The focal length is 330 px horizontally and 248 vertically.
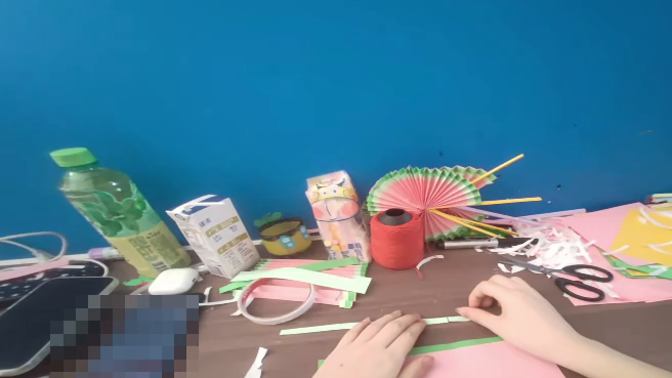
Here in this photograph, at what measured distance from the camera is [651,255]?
0.34 metres

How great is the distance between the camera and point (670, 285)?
0.29m

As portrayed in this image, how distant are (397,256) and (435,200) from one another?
0.345ft

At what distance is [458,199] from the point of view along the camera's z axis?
0.40m

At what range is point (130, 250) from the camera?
43.3cm

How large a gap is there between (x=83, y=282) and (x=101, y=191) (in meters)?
0.13

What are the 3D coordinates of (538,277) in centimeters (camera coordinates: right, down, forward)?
(24.5, 13.9, 34.5)

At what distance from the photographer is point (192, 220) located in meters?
0.38

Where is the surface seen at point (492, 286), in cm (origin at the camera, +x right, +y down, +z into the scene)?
(15.8, 13.0, 29.5)

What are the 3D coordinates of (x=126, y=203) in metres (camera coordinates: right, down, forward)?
(-0.224, 0.025, 0.408)

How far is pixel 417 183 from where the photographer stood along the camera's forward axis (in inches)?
15.26

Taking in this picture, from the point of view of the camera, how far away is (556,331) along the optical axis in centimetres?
23.2

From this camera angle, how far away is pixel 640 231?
39.1 centimetres

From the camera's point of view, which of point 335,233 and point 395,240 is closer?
point 395,240

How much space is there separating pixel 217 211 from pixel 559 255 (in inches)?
16.81

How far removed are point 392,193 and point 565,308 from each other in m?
0.27

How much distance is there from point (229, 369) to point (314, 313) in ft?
0.34

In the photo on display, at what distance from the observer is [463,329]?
0.29 metres

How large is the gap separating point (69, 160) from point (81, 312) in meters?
0.21
